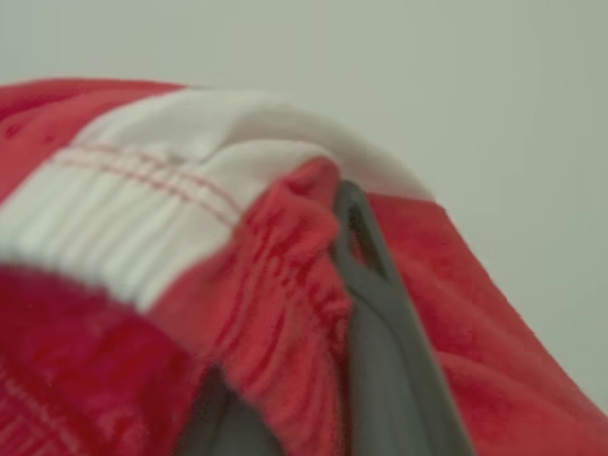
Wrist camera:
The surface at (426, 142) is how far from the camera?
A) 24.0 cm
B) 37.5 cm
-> B) 37.5 cm
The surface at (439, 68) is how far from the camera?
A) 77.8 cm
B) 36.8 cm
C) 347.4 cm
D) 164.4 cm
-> B) 36.8 cm
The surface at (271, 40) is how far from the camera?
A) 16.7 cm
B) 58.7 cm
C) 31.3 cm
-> C) 31.3 cm
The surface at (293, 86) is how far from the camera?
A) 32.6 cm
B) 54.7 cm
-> A) 32.6 cm
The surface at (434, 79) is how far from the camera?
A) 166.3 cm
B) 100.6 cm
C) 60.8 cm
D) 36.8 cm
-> D) 36.8 cm
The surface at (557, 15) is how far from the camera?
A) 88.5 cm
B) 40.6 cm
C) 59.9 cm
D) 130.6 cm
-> B) 40.6 cm
